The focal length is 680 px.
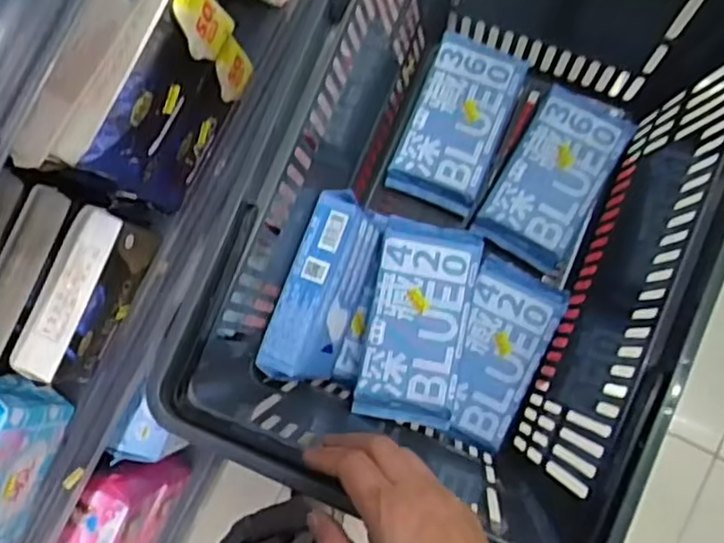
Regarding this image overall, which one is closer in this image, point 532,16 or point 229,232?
point 229,232

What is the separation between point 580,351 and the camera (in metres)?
0.646

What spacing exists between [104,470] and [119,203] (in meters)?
0.384

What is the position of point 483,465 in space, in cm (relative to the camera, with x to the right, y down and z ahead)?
(10.8, 17.2, 60.1)

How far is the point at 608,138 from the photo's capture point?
2.096 feet

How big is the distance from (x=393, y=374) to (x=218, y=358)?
156 millimetres

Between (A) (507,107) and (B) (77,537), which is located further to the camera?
(B) (77,537)

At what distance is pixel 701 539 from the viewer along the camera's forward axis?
4.171ft

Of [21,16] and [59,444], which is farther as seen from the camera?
[59,444]

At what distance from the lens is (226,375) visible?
23.43 inches

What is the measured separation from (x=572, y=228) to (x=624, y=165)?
8.5 centimetres

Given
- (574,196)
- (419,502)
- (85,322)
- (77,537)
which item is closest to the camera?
(419,502)

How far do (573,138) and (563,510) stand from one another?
34.3 cm

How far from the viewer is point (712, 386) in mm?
1203

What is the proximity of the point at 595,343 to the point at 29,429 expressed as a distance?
1.680 ft

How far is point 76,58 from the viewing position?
454 mm

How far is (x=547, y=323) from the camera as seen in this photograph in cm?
62.8

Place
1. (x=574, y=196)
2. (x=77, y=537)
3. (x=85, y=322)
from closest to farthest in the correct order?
(x=85, y=322) < (x=574, y=196) < (x=77, y=537)

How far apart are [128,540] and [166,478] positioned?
8.7 centimetres

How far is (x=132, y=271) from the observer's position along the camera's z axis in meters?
0.609

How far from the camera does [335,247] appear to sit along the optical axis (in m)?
0.565

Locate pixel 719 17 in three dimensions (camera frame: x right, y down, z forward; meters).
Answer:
(0.288, -0.205, 0.547)

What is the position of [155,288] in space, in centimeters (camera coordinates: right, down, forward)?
(-20.0, 1.7, 65.6)
